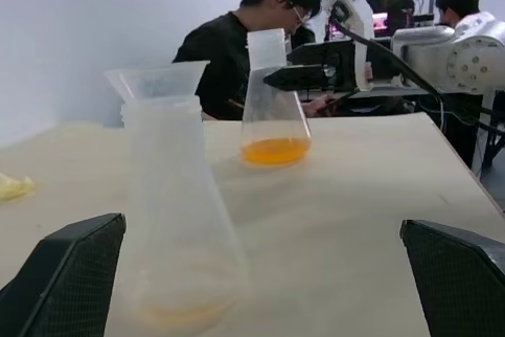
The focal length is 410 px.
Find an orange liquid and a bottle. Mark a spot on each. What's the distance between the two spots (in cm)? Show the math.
Orange liquid: pixel (272, 151), depth: about 50.5 cm
Bottle: pixel (274, 129), depth: about 48.4 cm
Difference in the image plane: about 2.3 cm
Depth difference = 50.5 - 48.4 = 2.1 cm
Distance = sqrt(difference in the image plane^2 + depth difference^2) = sqrt(2.3^2 + 2.1^2) = 3.1 cm
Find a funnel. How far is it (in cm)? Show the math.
Position in the image: (175, 80)
Edge pixels: (114, 87), (200, 77)
Span in pixels = sqrt((200 - 114)^2 + (87 - 77)^2) = 87 px
Real span: about 4.6 cm
Distance from the camera = focal length * real span / span in pixels = 410 * 4.6 / 87 = 21.7 cm
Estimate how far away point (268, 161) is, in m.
0.516
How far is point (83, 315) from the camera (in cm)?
7.4
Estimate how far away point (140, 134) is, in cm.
22.4
